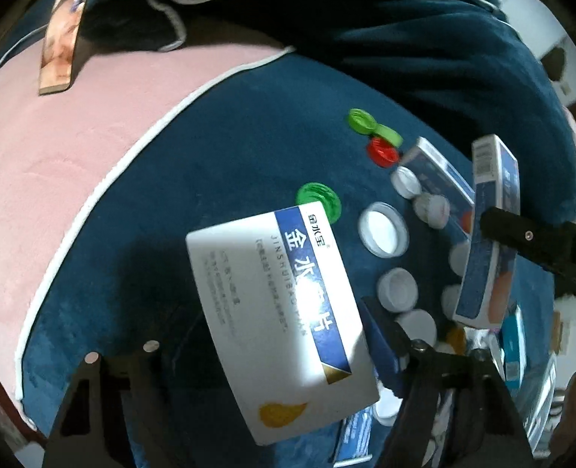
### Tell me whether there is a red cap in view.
Yes, there is.

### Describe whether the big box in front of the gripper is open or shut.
The big box appears to be shut.

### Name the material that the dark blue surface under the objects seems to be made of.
Fabric

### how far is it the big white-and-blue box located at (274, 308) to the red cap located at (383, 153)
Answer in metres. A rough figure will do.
approximately 0.18 m

